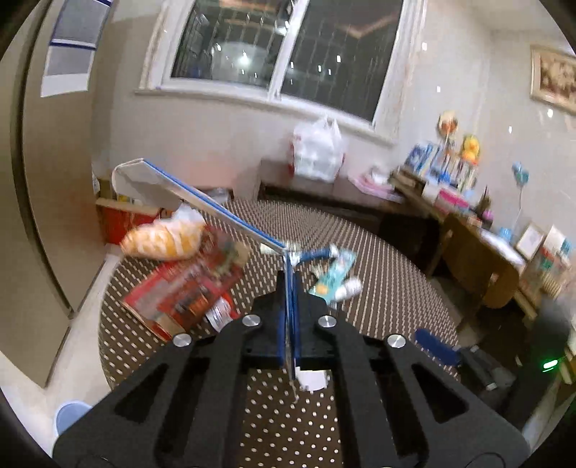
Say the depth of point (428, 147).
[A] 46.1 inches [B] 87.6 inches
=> [A] 46.1 inches
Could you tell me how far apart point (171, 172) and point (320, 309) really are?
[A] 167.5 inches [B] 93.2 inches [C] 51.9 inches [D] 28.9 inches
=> [C] 51.9 inches
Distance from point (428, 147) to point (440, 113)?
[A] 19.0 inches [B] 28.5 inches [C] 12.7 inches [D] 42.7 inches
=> [C] 12.7 inches
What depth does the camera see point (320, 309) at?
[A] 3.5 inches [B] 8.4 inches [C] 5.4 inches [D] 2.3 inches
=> [A] 3.5 inches
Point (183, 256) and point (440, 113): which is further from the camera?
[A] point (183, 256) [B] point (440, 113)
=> [B] point (440, 113)
